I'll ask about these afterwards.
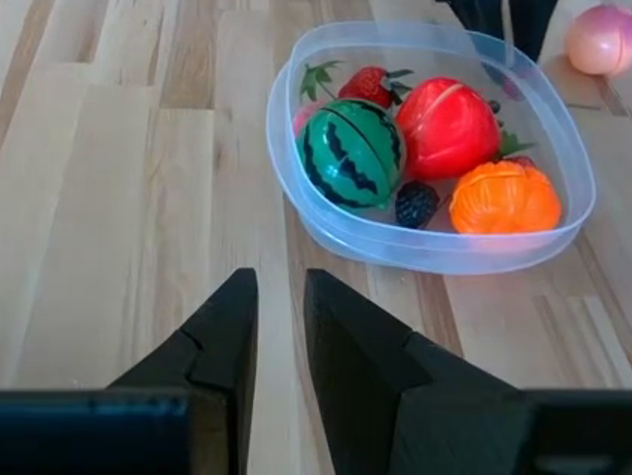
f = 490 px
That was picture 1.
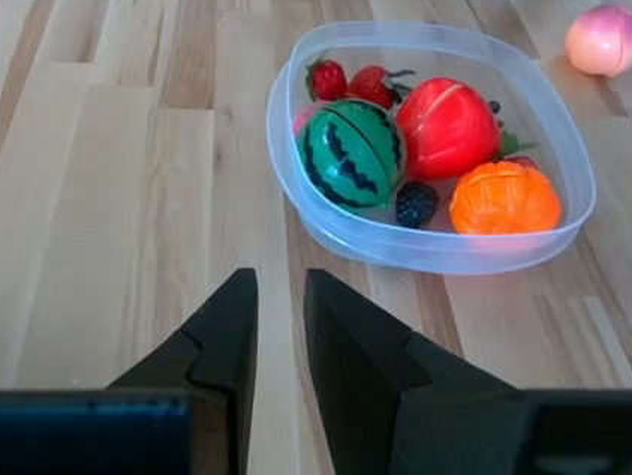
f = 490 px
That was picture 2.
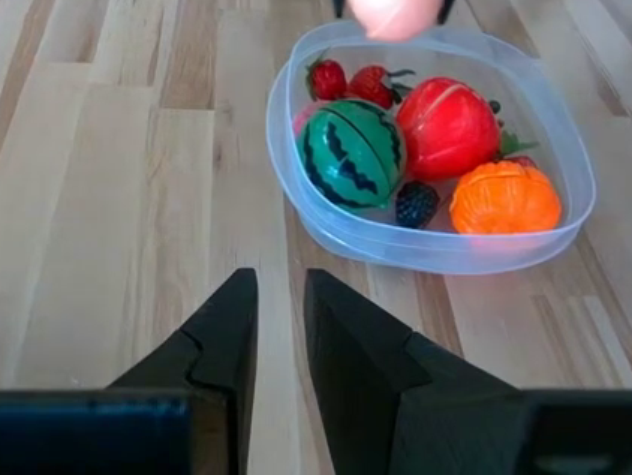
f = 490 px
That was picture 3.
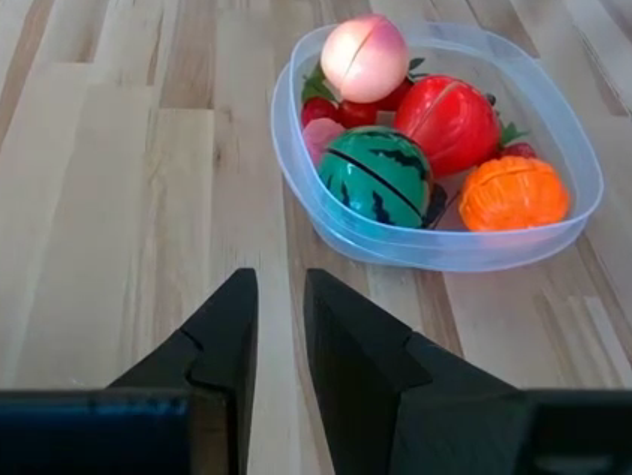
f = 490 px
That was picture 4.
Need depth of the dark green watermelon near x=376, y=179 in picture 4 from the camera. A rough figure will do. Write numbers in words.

twenty-four centimetres

